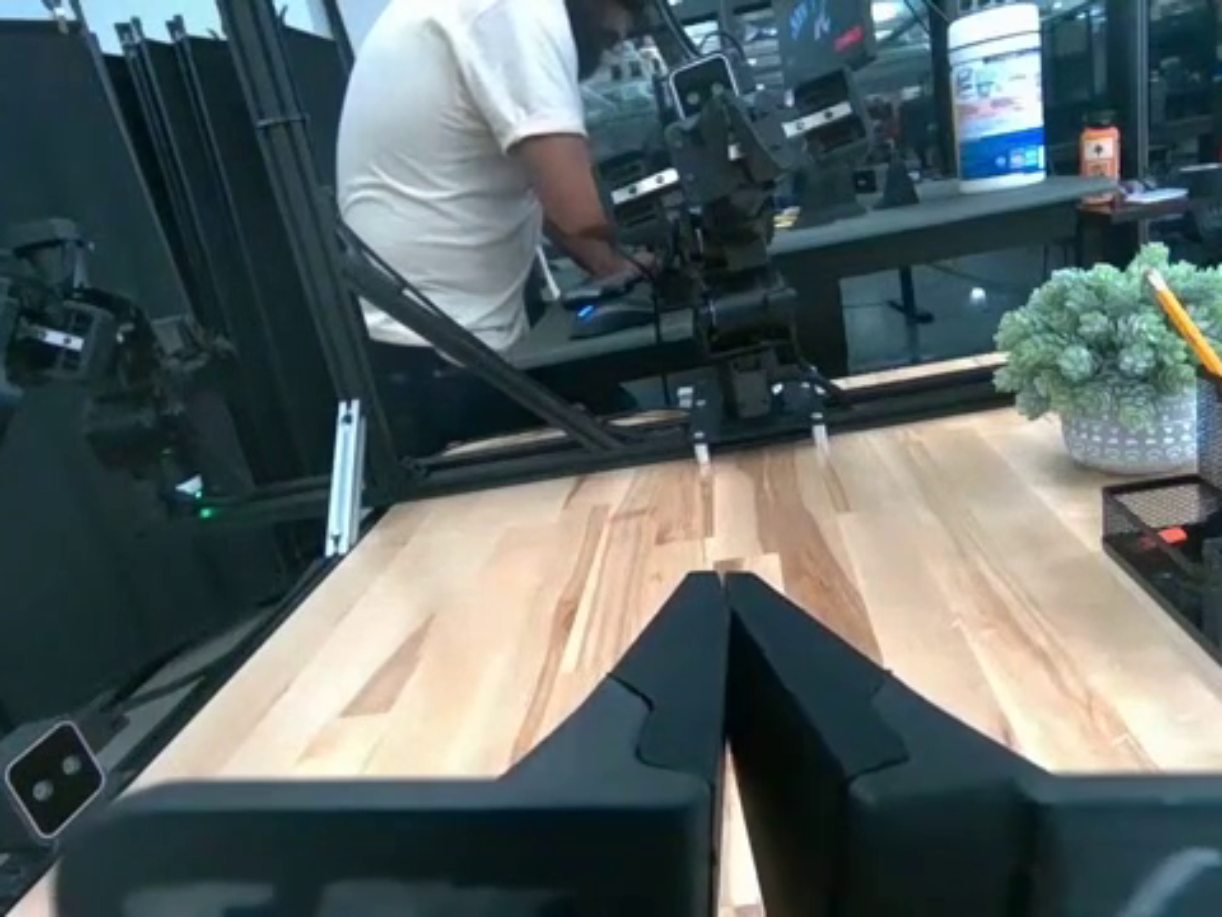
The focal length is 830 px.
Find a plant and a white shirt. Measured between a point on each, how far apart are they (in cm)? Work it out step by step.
Plant: at (1101, 357), depth ~ 50.3 cm
White shirt: at (500, 47), depth ~ 99.8 cm
Gap across the image ~ 63.5 cm
Depth gap = 99.8 - 50.3 = 49.5 cm
Distance = sqrt(gap across the image**2 + depth gap**2) = sqrt(63.5**2 + 49.5**2) = 80.5 cm
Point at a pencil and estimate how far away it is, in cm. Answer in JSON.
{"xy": [1185, 327], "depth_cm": 46.0}
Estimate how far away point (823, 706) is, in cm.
6.8
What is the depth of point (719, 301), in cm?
70.3
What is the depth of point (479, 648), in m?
0.499
